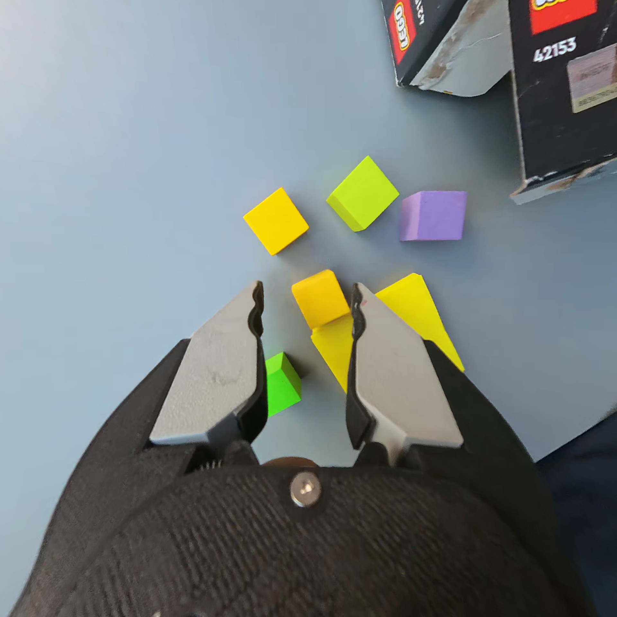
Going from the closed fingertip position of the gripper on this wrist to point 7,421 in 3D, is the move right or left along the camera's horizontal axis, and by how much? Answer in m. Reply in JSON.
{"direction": "left", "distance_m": 0.203}

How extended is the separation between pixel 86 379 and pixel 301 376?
0.470 feet

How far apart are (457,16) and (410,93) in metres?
0.049

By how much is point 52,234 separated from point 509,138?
0.277 meters

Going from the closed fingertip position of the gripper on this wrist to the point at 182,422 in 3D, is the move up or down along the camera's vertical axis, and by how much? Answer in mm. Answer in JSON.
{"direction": "down", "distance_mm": 44}

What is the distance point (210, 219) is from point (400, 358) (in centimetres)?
13.4

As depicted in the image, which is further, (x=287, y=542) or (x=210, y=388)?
(x=210, y=388)

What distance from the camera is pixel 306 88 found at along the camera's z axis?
0.144 m

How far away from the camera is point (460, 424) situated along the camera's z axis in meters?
0.065

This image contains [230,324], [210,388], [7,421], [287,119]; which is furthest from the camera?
[7,421]

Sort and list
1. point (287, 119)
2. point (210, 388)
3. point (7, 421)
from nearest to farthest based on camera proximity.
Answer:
1. point (210, 388)
2. point (287, 119)
3. point (7, 421)

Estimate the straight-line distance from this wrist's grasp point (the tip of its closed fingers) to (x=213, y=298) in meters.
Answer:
0.063

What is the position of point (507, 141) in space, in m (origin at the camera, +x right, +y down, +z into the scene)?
(0.120, -0.101, 0.156)

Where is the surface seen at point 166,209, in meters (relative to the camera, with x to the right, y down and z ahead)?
(-0.084, -0.059, 0.153)

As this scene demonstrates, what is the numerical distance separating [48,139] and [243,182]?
0.106m

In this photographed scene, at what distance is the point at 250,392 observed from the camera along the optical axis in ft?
0.241

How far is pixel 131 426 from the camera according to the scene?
2.54 inches

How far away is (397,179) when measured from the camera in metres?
0.157

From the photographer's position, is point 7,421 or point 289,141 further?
point 7,421

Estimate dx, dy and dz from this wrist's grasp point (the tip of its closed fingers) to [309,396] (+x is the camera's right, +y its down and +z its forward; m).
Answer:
(0.001, 0.078, 0.034)

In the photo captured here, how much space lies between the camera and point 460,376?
0.257 ft

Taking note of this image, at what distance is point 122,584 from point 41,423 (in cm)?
21.0

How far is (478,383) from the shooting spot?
19.2 centimetres

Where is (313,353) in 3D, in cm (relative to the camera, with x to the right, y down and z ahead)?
(0.3, 3.1, 17.9)

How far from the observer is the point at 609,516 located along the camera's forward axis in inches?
6.84

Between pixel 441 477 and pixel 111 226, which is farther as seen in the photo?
pixel 111 226

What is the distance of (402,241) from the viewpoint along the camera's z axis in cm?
16.6
